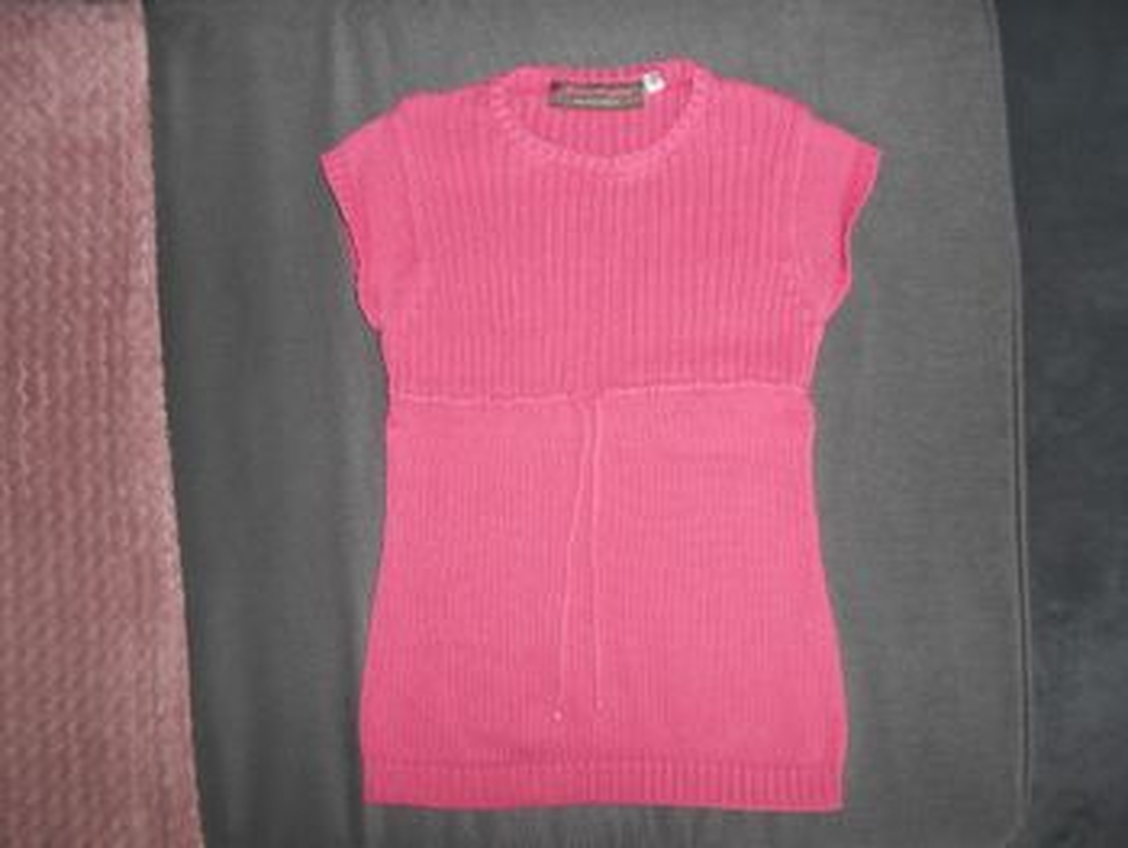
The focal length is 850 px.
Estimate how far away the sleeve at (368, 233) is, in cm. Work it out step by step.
Edge pixels: (356, 131), (382, 330)
Real size ≈ 17.5 cm
Size in the image = sqrt((382 - 356)^2 + (330 - 131)^2) = 201 px
Depth = focal length * real size / size in the image = 850 * 17.5 / 201 = 74.0 cm
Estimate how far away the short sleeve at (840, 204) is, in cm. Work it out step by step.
Edge pixels: (808, 113), (827, 320)
Real size ≈ 18.2 cm
Size in the image = sqrt((827 - 808)^2 + (320 - 113)^2) = 208 px
Depth = focal length * real size / size in the image = 850 * 18.2 / 208 = 74.4 cm
